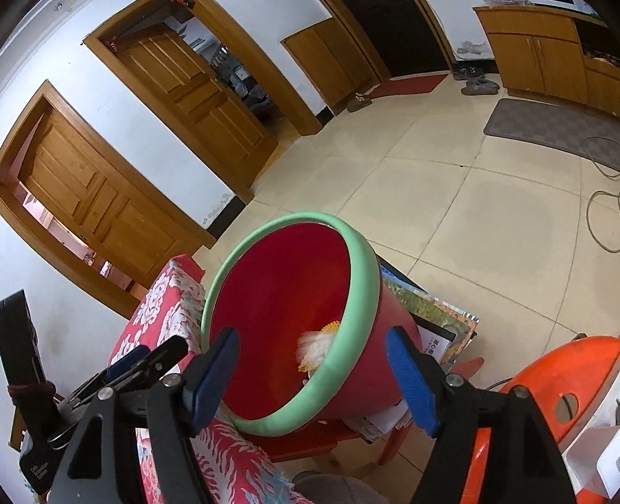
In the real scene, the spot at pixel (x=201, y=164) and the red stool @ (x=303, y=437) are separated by 1.81 m, point to point.
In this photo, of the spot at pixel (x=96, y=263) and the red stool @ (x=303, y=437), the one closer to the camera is the red stool @ (x=303, y=437).
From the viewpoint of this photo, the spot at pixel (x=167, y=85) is 1.50 m away.
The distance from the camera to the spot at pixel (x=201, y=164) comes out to 1.64 m.
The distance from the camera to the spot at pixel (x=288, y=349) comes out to 0.40 m.
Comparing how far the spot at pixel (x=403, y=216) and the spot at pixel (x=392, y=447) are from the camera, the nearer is the spot at pixel (x=392, y=447).
